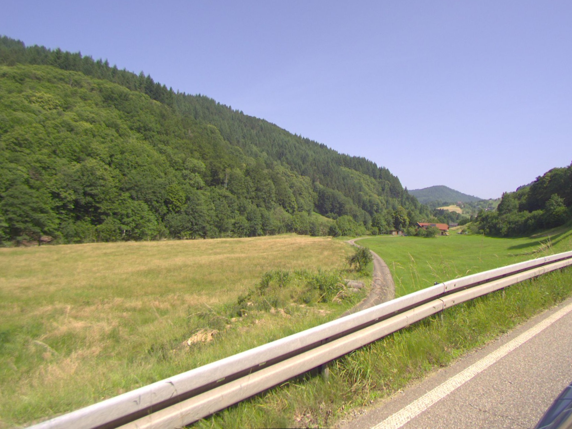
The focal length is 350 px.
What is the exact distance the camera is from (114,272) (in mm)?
50603

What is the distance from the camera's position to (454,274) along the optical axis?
5106 centimetres

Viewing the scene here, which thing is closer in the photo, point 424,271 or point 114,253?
point 424,271

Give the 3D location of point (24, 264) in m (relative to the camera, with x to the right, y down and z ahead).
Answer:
(-42.44, 7.81, 58.78)

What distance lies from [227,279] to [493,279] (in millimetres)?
34637

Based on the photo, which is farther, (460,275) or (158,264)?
(158,264)

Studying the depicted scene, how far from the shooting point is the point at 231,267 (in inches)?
2249

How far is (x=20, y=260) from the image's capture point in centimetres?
6255

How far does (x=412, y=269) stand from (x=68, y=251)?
70.8 metres

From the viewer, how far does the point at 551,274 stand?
712cm

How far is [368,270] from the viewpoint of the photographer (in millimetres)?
64468

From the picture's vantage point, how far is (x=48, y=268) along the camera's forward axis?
57210 millimetres

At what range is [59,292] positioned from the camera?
126 ft

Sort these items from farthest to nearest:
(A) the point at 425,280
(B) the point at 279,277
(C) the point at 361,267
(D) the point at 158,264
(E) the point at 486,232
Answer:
(C) the point at 361,267, (D) the point at 158,264, (A) the point at 425,280, (B) the point at 279,277, (E) the point at 486,232

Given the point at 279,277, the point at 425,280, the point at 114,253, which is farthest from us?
the point at 114,253

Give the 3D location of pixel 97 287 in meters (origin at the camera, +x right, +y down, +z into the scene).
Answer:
(-21.57, 8.02, 41.22)

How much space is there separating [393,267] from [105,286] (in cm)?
4990

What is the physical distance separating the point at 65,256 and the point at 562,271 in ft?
263

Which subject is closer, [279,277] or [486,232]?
[486,232]

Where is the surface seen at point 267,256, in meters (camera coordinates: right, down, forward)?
(-3.68, 8.22, 71.88)

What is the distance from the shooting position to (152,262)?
218ft

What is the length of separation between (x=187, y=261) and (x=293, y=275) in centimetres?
3328

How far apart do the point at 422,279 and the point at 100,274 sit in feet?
145
